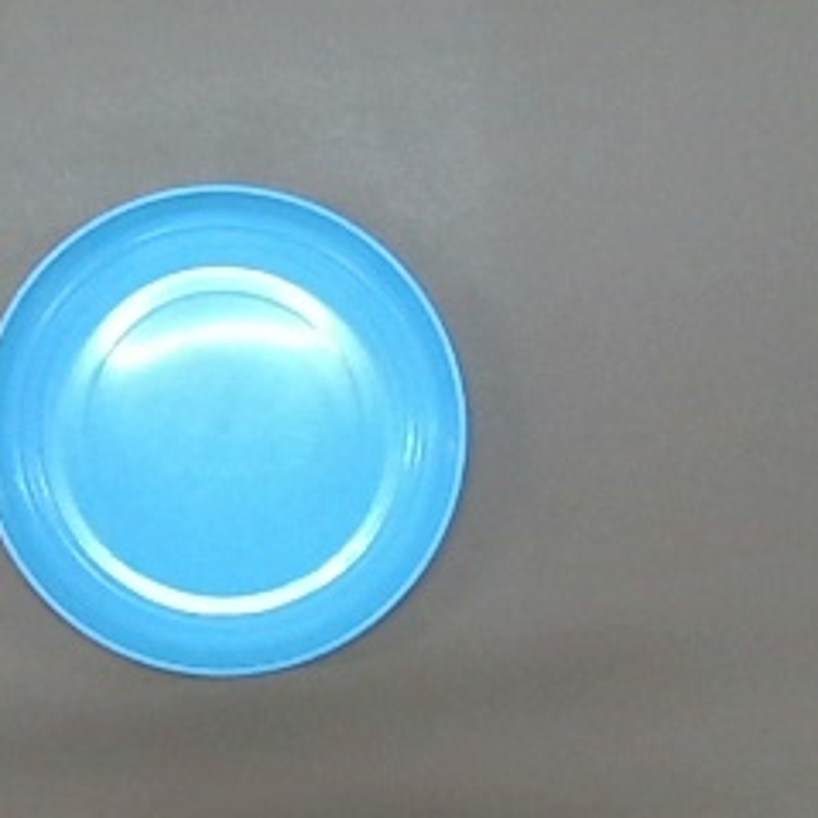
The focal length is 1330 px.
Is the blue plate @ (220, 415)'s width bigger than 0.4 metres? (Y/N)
N.
